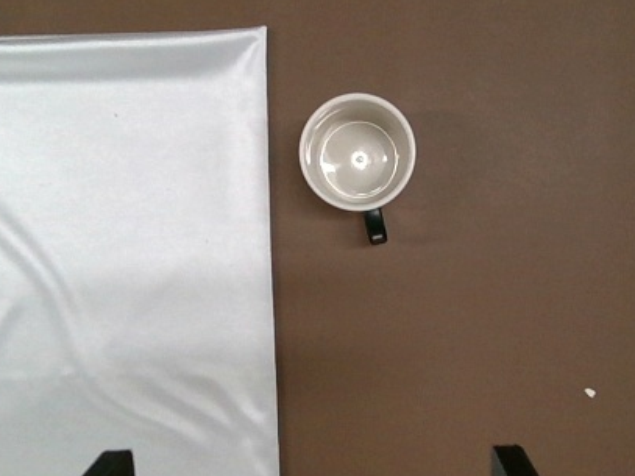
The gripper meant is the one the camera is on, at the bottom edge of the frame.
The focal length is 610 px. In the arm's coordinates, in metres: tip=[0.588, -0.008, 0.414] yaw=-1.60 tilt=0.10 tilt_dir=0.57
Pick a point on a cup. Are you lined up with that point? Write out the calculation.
Cup: at (356, 144)
Going straight down, the gripper lands at: (363, 283)
Gap right in the picture ≈ -0.005 m
Gap up in the picture ≈ 0.132 m
Picture right, in the arm's axes = (cos(yaw), sin(yaw)) = (cos(-1.60), sin(-1.60)) = (-0.029, -1.000)
Picture up, in the arm's axes = (-sin(yaw), cos(yaw)) = (1.000, -0.029)
Move = gap right × picture right + gap up × picture up = -0.005 × (-0.029, -1.000) + 0.132 × (1.000, -0.029) = (0.132, 0.001) m
New position = tip + move = (0.588, -0.008) + (0.132, 0.001) = (0.720, -0.007) m
Length of the move = √(0.132² + 0.001²) = 0.132 m
Lined up (within 0.02 m)? 0.132 ≥ 0.02, so no
